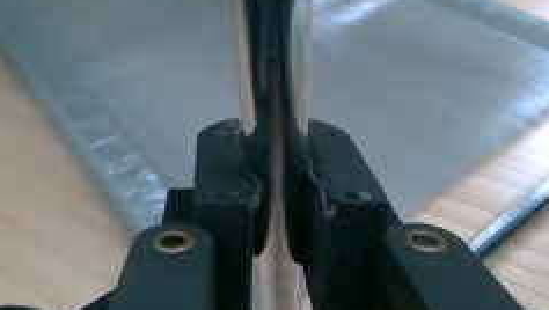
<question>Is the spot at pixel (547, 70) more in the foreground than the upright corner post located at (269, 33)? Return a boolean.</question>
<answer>false</answer>
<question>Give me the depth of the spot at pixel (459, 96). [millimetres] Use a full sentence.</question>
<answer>The estimated depth of the spot at pixel (459, 96) from the camera is 269mm.</answer>
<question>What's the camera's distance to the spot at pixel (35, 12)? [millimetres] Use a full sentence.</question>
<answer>The spot at pixel (35, 12) sits 345mm from the camera.</answer>
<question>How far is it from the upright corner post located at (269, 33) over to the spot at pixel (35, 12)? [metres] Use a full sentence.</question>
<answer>Measured point to point, the upright corner post located at (269, 33) and the spot at pixel (35, 12) are 0.335m apart.</answer>
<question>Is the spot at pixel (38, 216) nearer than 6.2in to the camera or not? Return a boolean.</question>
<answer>false</answer>
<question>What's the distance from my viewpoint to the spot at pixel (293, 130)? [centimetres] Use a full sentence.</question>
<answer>Seen from the camera, the spot at pixel (293, 130) lies at a depth of 8.1cm.</answer>
